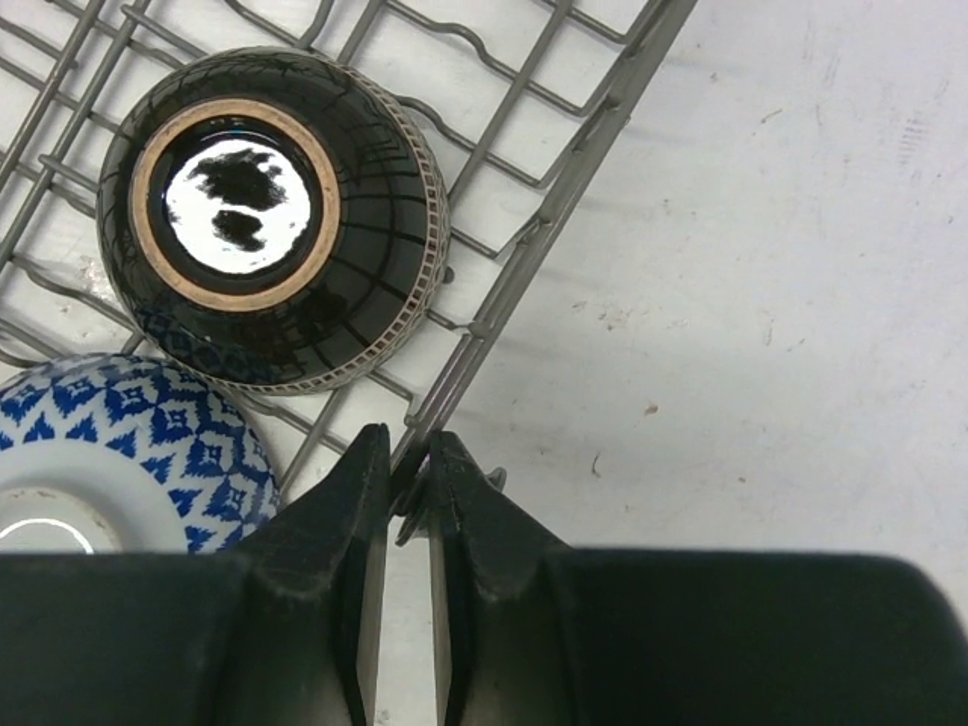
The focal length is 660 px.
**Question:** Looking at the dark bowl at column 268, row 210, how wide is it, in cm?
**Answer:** Around 9.3 centimeters across.

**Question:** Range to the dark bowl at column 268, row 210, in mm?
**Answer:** 164 millimeters or so.

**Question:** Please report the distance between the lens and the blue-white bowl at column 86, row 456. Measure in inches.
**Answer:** About 7.1 inches from the camera.

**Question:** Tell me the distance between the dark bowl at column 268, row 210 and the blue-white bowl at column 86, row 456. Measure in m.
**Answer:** They're about 0.085 meters apart.

